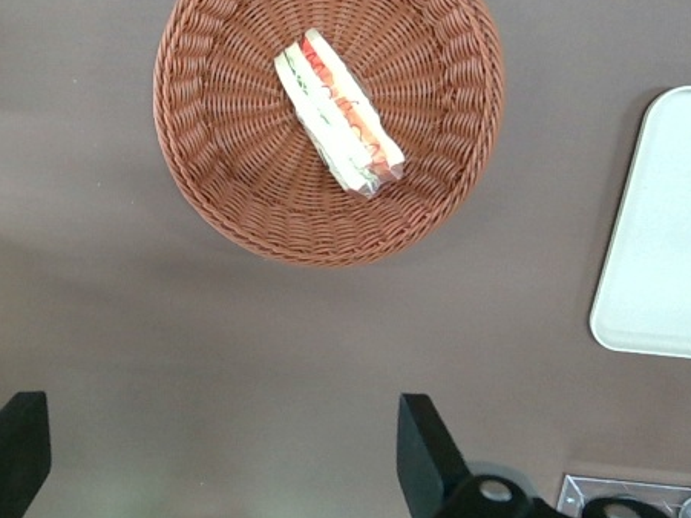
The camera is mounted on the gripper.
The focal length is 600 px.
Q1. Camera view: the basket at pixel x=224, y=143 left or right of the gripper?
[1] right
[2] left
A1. 2

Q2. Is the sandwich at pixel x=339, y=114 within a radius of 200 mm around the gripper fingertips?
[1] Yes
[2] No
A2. 2

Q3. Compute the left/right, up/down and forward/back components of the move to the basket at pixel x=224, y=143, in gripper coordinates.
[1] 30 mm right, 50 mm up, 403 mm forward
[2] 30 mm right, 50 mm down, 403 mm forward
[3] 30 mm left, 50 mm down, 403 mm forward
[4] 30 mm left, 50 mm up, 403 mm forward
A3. 4

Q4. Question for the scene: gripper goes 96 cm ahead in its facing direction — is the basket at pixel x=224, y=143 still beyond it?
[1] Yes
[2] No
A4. 2

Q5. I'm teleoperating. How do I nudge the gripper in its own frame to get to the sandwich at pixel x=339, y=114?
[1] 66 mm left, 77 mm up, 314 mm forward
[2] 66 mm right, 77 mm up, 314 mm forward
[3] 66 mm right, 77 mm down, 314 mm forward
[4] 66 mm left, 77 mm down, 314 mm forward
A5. 2

